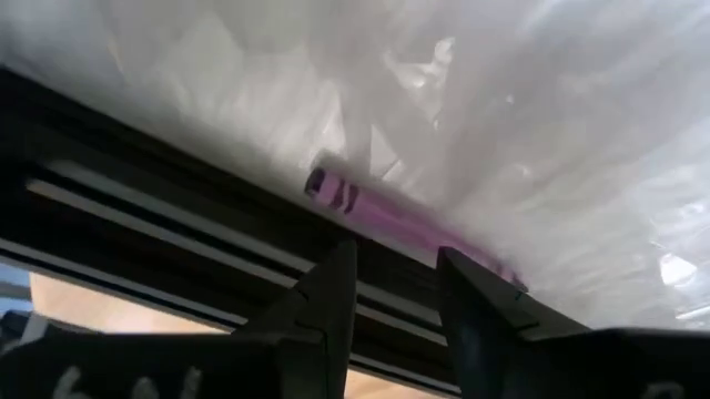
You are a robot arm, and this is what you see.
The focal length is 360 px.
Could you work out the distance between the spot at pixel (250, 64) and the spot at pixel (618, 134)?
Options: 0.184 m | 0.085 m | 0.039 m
0.085 m
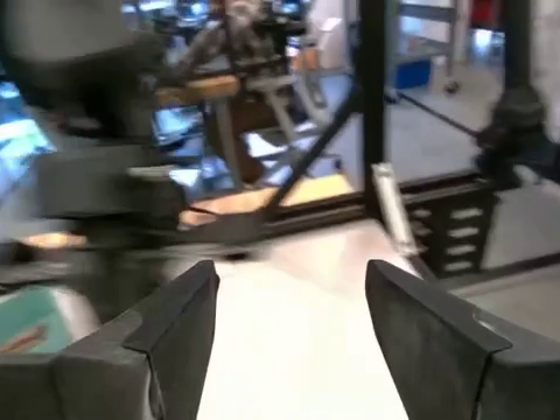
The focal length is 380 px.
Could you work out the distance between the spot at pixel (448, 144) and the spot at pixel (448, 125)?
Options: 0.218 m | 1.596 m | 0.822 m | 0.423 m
0.423 m
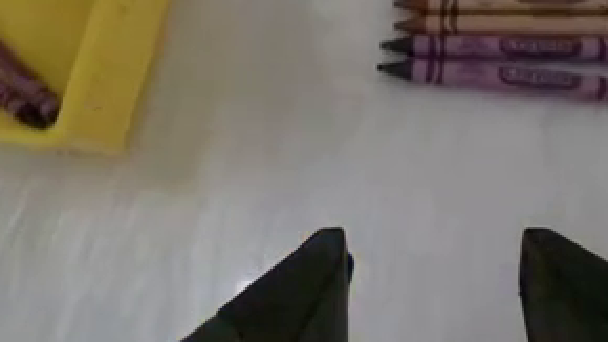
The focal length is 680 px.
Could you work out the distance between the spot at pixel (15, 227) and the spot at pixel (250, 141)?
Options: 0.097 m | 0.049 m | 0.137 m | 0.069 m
0.097 m
